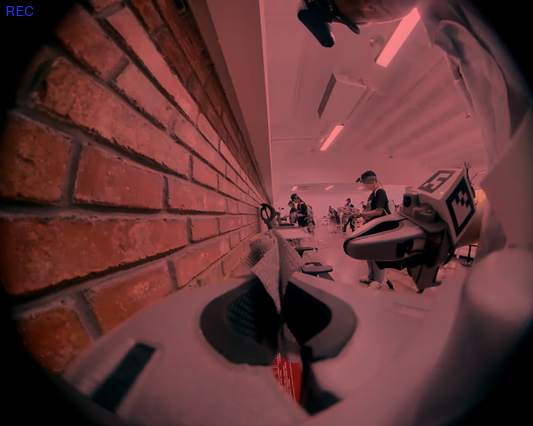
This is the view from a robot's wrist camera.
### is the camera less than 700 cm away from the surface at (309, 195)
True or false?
True.

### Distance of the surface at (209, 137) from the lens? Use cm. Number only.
28

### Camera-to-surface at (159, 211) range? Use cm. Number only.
14

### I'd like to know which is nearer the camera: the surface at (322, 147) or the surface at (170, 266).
surface at (170, 266)

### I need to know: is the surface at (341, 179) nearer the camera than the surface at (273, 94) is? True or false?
False.

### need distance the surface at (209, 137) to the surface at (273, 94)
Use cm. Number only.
248

